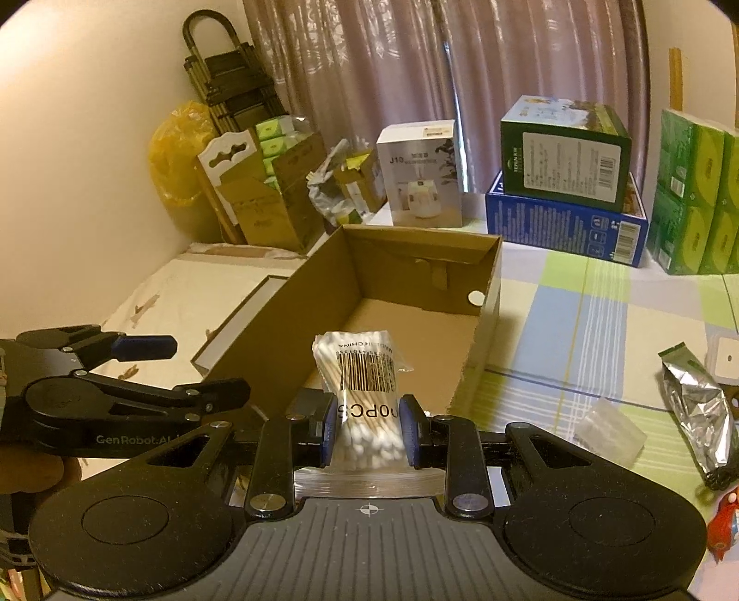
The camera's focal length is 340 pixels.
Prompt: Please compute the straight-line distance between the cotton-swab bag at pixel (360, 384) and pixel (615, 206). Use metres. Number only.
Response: 0.505

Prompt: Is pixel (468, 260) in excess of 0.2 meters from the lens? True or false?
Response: True

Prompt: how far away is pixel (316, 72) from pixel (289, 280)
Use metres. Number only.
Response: 1.635

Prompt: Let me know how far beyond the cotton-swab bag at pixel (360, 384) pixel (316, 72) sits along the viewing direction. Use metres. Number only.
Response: 1.293

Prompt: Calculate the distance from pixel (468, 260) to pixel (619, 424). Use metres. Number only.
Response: 0.262

